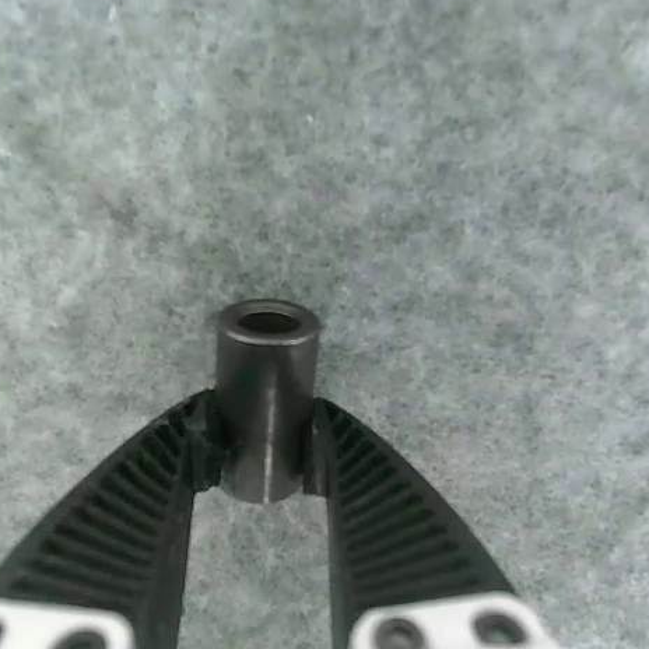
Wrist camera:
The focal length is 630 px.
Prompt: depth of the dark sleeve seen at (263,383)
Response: 11.4 centimeters

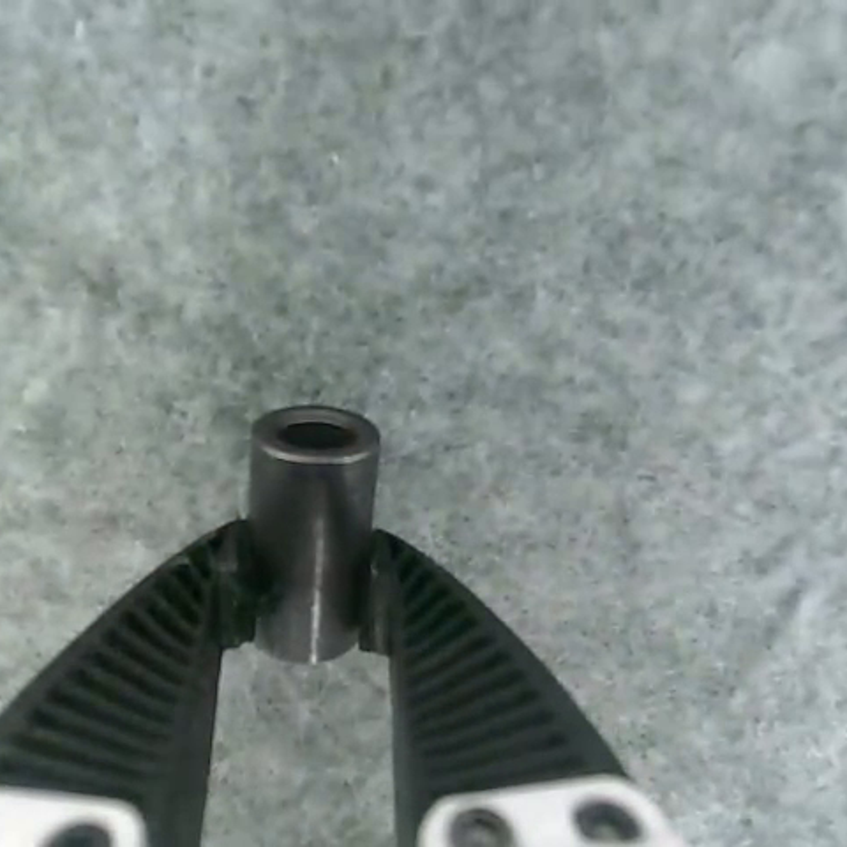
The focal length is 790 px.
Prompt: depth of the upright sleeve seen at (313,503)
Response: 11.1 centimeters

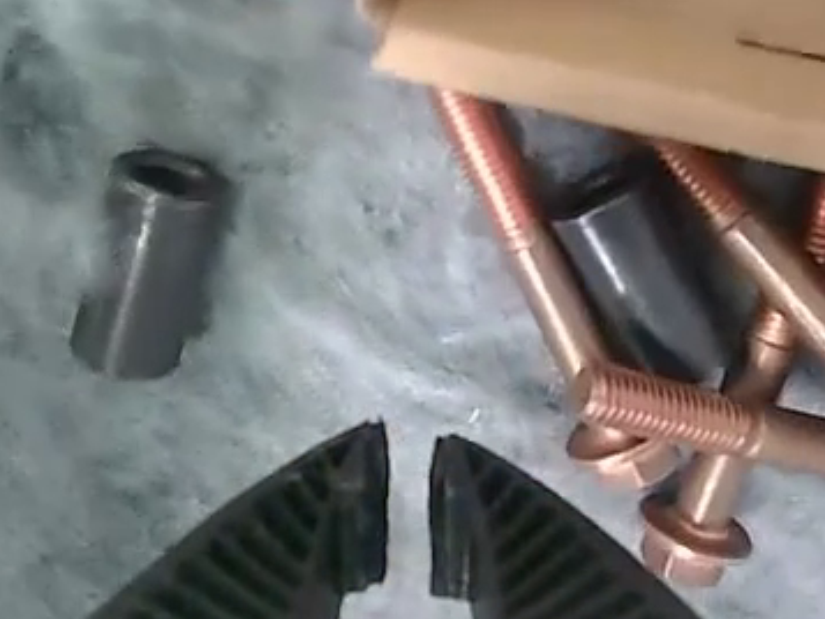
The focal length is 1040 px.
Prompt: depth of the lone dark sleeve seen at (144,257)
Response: 17.4 centimeters

